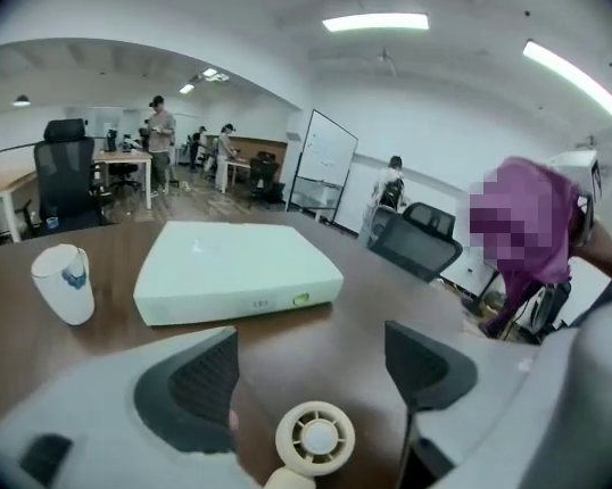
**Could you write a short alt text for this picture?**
A wide-angle view from a gripper over a brown table in an office where several people are standing or working.

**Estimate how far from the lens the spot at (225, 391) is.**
Around 0.2 feet.

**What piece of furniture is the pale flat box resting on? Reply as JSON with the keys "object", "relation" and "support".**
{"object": "pale flat box", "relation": "on", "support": "brown table"}

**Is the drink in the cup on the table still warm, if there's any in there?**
The photo can't show whether there's a warm drink in the cup.

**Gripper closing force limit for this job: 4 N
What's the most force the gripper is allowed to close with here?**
4 N

